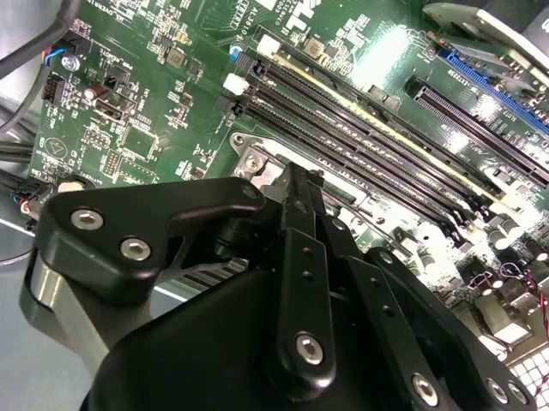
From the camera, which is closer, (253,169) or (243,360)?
(243,360)

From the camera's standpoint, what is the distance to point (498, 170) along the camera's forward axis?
17.9cm

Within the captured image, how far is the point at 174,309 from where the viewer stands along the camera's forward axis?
69 millimetres

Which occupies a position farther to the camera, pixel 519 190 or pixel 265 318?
pixel 519 190

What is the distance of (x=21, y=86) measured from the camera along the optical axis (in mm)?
184

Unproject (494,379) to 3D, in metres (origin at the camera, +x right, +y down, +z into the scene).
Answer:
(0.053, 0.042, 0.081)

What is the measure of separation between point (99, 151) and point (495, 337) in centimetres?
26.0

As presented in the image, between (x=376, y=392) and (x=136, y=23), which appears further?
(x=136, y=23)

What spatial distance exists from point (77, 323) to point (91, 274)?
1.0 cm

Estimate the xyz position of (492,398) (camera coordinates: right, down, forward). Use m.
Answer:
(0.049, 0.043, 0.074)

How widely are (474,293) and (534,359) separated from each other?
0.046 meters

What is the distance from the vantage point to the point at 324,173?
0.185 metres

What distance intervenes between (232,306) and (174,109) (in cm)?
12.7

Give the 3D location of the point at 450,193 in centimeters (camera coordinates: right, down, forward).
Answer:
(9.7, -0.6, 18.4)

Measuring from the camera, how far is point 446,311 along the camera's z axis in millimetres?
102

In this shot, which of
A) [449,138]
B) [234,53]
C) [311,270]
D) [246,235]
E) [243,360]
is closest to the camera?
[243,360]

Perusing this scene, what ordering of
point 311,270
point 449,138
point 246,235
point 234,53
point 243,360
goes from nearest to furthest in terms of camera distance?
point 243,360 → point 311,270 → point 246,235 → point 234,53 → point 449,138

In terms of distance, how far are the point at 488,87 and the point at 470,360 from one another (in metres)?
0.120

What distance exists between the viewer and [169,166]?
0.189 m

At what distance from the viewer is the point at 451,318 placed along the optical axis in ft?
0.325

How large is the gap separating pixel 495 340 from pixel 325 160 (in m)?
0.157

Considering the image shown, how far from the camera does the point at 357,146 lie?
0.173 metres

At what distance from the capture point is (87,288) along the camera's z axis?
6.9 cm
